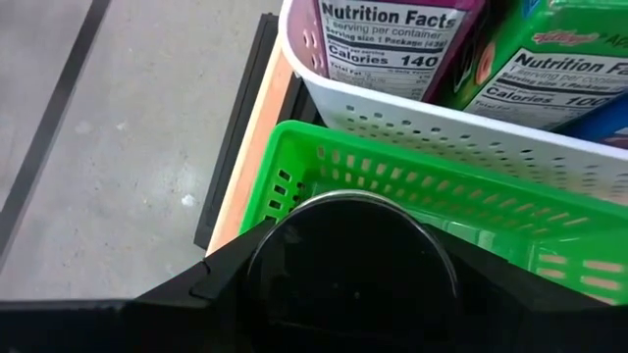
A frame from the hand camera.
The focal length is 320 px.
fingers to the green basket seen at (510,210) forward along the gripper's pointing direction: 1.3 in
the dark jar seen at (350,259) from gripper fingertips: 1.5 in
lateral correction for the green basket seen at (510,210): 3.0 in right
